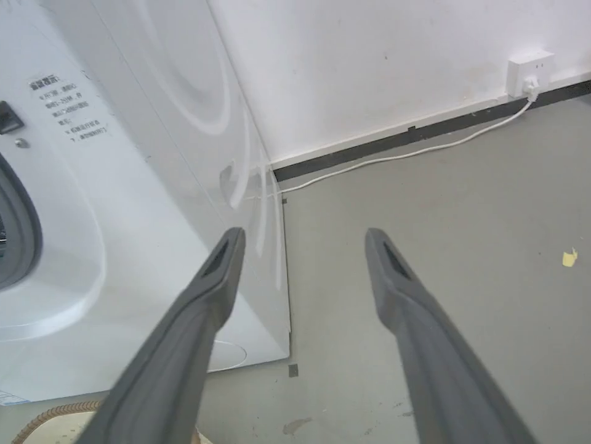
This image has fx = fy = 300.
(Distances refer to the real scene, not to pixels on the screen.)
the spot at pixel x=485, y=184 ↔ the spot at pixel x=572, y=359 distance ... 39.0 centimetres.
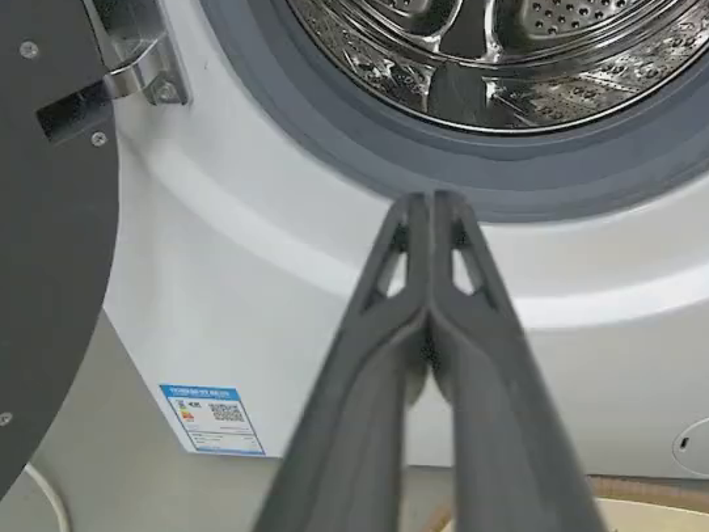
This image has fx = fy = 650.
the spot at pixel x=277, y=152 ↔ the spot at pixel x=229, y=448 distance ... 35.0 centimetres.
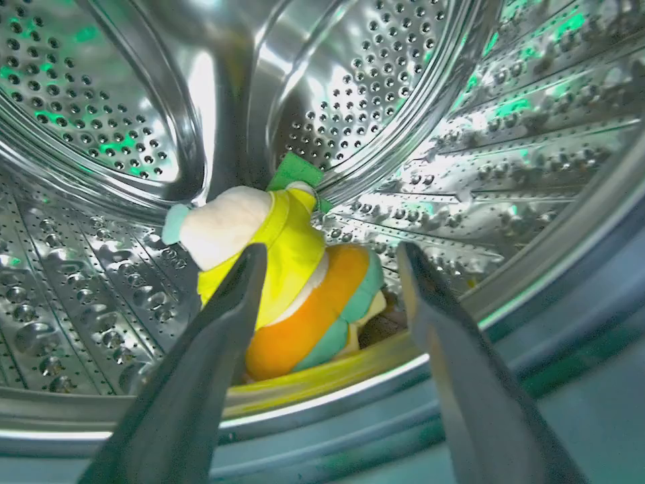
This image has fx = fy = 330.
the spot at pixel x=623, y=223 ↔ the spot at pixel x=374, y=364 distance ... 11.1 centimetres.
